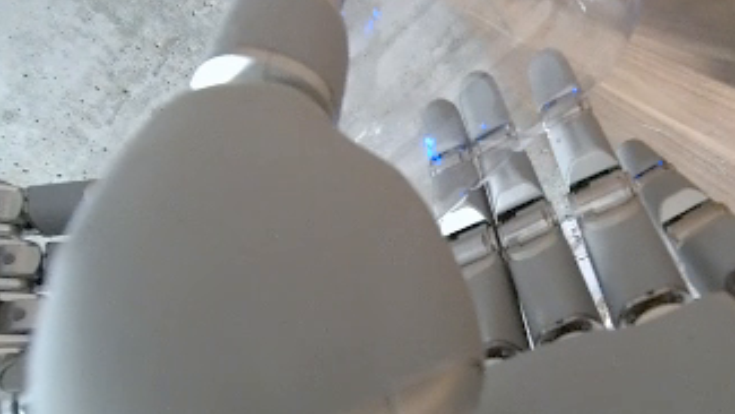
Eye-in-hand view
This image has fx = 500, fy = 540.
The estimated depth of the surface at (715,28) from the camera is 15.8 centimeters.
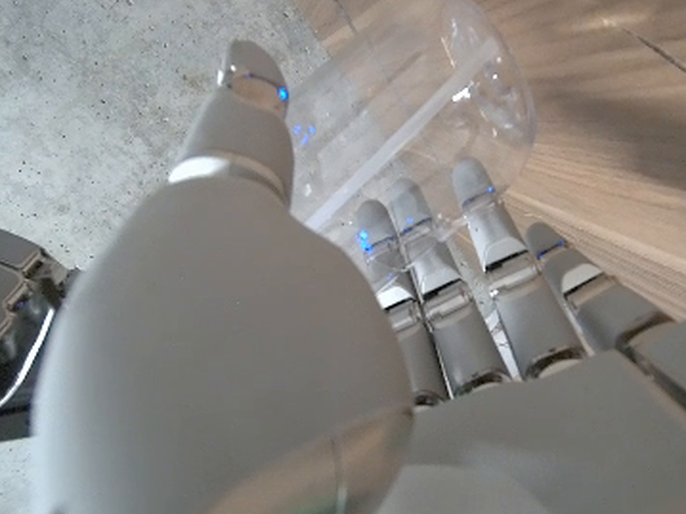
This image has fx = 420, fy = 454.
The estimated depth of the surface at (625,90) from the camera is 17.3 centimeters.
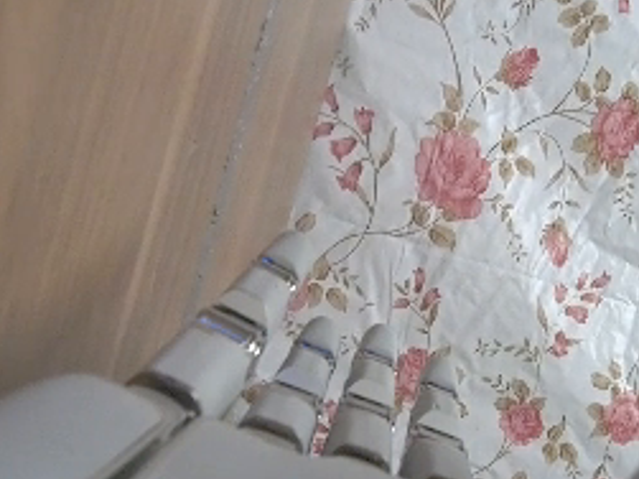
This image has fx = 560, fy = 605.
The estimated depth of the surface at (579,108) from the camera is 57.1 centimeters.
